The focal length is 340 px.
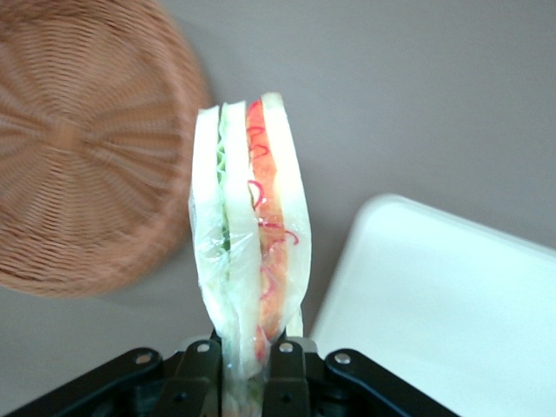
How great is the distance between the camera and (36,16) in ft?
1.011

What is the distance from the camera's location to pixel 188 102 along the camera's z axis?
27.2 centimetres

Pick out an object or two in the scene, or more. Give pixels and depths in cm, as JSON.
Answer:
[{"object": "tray", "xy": [444, 305], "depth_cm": 34.5}, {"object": "basket", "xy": [78, 155], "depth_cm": 32.8}, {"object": "sandwich", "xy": [250, 226], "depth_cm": 12.4}]

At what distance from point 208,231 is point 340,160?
0.228 m

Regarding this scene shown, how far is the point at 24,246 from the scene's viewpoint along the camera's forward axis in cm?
33.0

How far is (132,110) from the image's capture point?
31.7 centimetres

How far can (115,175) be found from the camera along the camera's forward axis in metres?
0.329

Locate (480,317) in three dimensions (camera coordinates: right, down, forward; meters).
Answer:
(0.206, 0.107, 0.344)

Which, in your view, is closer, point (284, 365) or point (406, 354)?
point (284, 365)

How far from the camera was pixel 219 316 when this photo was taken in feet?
0.399

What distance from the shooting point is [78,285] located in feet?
0.991

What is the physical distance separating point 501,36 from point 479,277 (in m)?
0.228

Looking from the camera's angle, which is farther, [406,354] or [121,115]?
[406,354]

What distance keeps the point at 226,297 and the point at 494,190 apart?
1.022ft

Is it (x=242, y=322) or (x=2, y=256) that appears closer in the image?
(x=242, y=322)

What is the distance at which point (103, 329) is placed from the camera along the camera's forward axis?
365 mm

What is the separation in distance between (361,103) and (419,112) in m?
0.055

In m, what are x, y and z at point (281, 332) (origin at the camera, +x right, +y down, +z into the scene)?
(0.001, 0.045, 0.126)
